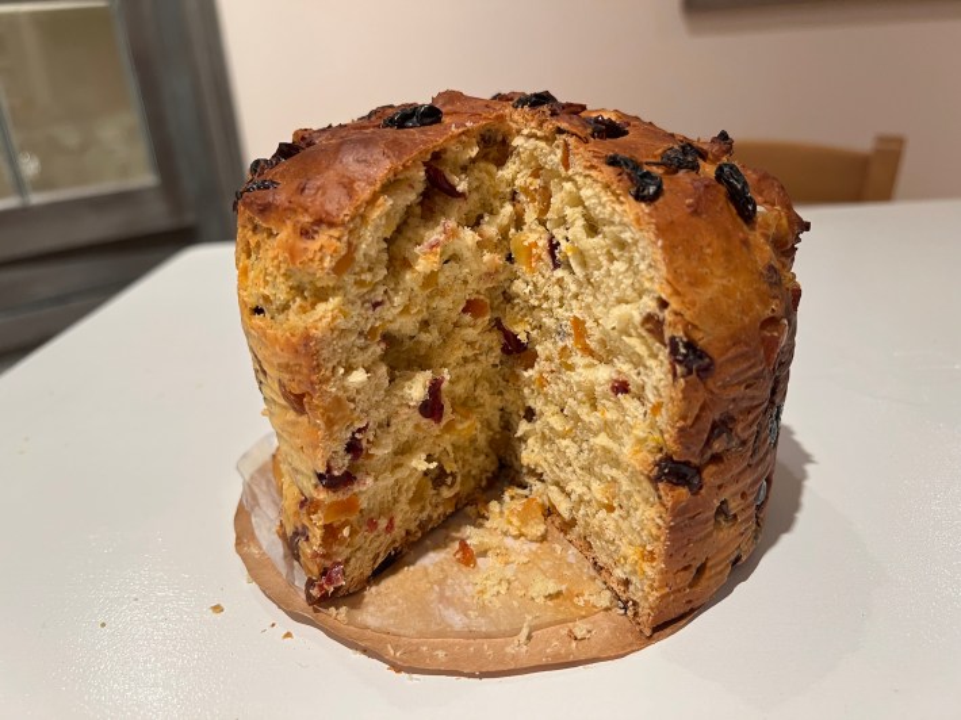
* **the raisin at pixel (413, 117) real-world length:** 0.8 in
